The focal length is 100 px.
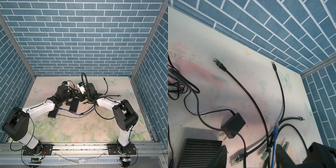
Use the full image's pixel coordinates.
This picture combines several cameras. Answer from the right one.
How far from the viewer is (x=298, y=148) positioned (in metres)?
0.37

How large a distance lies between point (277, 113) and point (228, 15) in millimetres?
381

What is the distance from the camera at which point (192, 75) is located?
242 millimetres

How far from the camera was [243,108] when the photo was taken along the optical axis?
0.29 meters

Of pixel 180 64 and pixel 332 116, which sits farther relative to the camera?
pixel 332 116

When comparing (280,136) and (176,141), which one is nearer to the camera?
(176,141)

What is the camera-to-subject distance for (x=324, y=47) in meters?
0.54

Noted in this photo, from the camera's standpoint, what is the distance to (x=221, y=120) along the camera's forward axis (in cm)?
23.8

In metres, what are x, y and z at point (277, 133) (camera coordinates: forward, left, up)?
(0.299, -0.082, -0.149)

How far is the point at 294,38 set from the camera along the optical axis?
46.8 centimetres

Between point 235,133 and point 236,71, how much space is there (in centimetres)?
19.0

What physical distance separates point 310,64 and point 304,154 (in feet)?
1.67

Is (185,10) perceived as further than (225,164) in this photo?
Yes

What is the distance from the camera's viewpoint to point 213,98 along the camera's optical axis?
0.820ft

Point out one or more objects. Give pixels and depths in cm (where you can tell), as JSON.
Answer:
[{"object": "blue cable", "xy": [274, 137]}, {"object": "green-grey plug", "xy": [265, 155], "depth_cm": 25.0}, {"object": "black power adapter", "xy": [233, 127], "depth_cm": 22.2}, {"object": "clear-tipped plug", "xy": [235, 159]}]

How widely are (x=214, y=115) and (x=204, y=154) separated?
0.272 ft

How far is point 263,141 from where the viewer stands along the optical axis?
0.27m

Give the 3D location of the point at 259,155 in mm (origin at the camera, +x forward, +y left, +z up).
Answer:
(260, -21, -191)
